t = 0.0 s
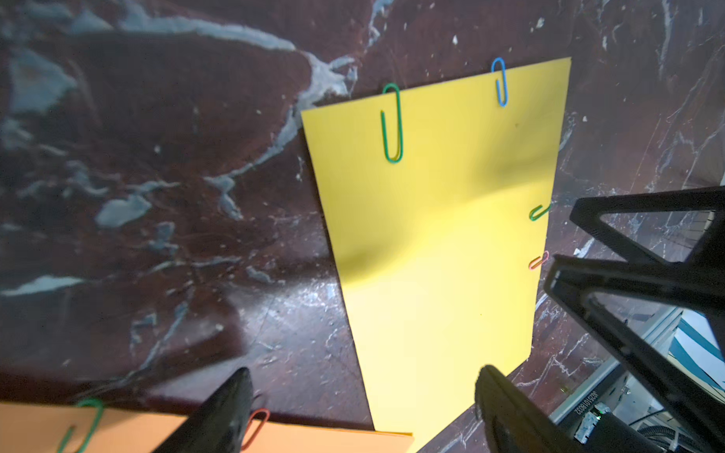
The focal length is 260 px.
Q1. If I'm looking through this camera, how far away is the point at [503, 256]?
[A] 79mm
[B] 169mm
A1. [B] 169mm

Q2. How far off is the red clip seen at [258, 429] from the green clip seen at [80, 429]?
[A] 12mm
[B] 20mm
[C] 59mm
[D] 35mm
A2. [C] 59mm

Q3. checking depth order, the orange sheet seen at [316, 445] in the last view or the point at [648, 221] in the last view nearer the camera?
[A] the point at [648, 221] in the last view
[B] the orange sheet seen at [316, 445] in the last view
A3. [B] the orange sheet seen at [316, 445] in the last view

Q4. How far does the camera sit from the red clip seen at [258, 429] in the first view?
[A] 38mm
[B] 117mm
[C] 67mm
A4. [B] 117mm

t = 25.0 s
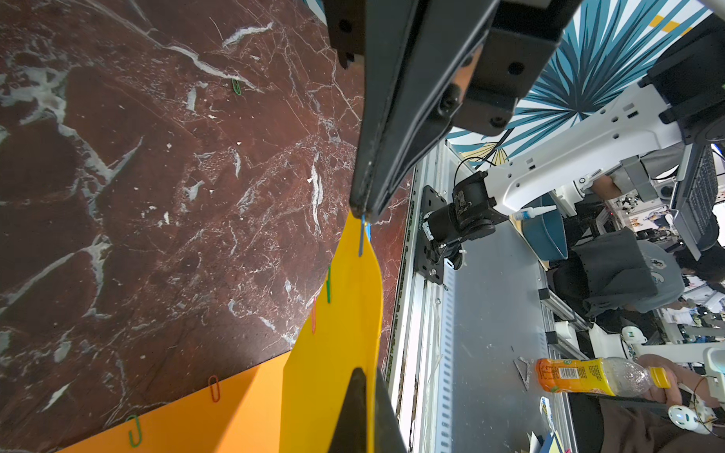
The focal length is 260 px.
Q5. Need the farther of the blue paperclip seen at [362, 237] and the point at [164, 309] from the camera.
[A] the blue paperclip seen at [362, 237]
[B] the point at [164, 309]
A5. [B] the point at [164, 309]

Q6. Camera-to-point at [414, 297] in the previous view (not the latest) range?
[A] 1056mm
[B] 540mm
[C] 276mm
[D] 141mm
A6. [D] 141mm

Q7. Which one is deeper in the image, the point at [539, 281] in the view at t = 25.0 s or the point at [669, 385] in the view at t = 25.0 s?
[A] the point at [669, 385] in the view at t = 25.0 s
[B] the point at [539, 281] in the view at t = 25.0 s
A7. [B] the point at [539, 281] in the view at t = 25.0 s

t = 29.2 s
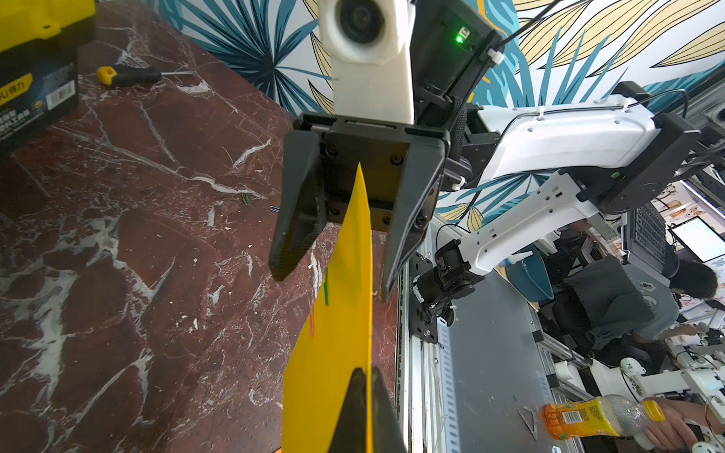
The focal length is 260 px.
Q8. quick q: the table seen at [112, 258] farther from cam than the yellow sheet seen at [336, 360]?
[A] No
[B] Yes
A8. [B] Yes

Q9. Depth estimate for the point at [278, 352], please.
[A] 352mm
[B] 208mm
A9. [A] 352mm

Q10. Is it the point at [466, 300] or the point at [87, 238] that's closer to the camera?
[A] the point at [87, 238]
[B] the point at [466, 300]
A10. [A] the point at [87, 238]

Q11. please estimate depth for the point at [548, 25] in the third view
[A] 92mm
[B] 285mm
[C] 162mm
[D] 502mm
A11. [D] 502mm

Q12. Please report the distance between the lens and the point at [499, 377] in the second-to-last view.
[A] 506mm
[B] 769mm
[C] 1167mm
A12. [A] 506mm

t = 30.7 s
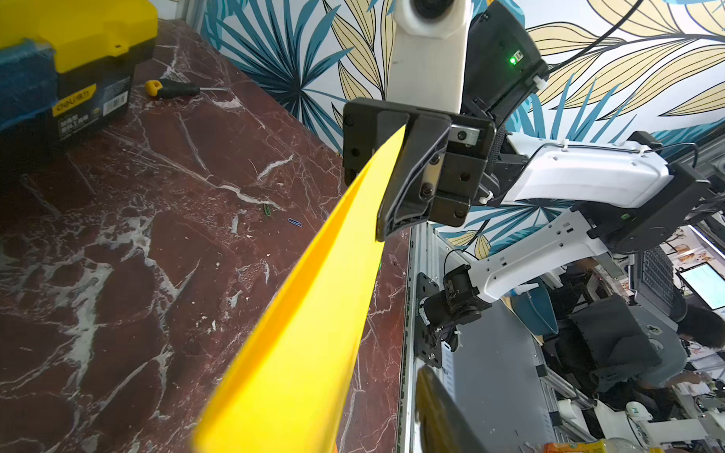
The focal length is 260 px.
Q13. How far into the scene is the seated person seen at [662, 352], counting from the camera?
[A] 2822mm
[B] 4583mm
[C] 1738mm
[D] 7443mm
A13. [C] 1738mm

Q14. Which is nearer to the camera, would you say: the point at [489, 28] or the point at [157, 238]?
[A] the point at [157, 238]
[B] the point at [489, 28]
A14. [B] the point at [489, 28]

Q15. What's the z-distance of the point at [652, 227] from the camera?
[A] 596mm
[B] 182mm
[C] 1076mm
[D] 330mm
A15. [D] 330mm

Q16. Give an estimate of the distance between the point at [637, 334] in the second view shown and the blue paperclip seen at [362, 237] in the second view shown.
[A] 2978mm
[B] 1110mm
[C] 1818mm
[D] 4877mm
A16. [B] 1110mm

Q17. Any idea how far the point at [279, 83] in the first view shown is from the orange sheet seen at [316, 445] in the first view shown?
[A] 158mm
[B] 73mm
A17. [A] 158mm

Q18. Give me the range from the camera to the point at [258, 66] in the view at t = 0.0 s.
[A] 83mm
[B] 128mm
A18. [A] 83mm

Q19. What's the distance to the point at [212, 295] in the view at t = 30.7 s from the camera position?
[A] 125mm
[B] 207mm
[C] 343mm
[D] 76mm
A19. [C] 343mm

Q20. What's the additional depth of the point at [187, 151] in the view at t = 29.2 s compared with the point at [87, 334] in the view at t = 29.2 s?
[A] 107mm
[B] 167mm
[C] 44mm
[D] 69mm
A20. [B] 167mm

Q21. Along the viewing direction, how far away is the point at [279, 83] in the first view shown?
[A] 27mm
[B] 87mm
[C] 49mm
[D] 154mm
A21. [B] 87mm

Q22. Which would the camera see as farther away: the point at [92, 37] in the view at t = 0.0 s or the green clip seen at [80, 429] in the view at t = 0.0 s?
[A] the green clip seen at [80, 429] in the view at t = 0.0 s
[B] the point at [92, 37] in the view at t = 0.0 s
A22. [A] the green clip seen at [80, 429] in the view at t = 0.0 s

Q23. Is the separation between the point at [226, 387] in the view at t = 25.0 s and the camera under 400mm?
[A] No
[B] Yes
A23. [B] Yes

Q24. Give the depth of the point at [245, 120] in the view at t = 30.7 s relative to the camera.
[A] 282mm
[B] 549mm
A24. [B] 549mm

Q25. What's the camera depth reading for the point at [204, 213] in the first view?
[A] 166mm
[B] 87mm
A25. [B] 87mm

